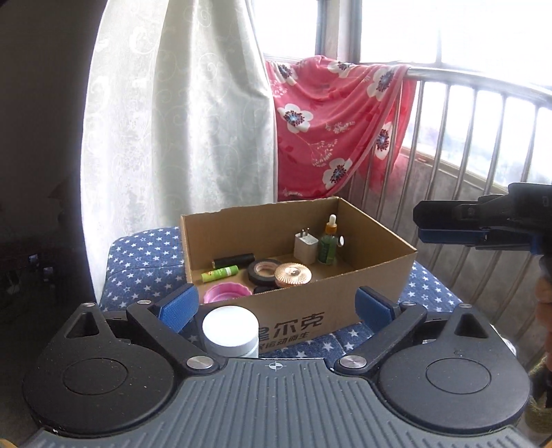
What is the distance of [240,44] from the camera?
3.003ft

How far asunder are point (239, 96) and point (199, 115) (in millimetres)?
229

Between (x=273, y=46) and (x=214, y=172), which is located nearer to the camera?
(x=214, y=172)

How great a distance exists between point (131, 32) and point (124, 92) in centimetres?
14.1

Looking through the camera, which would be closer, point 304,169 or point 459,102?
point 459,102

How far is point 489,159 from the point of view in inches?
30.30

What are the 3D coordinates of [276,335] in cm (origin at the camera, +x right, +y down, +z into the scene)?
(0.2, 12.3, 31.3)

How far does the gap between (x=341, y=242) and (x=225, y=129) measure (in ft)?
2.708

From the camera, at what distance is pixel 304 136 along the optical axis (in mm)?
1483

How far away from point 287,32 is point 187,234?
1996 mm

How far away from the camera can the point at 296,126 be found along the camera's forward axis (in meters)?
1.476

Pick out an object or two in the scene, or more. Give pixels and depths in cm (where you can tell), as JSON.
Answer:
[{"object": "railing", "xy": [483, 82]}, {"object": "star-print cover", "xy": [145, 248], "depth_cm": 51.3}]

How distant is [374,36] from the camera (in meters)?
1.397

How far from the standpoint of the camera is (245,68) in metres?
0.984

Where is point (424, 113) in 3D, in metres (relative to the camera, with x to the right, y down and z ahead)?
(0.743, -0.614, 1.051)

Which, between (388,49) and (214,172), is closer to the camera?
(214,172)

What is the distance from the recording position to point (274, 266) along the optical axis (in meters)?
0.470

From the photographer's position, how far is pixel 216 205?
47.37 inches
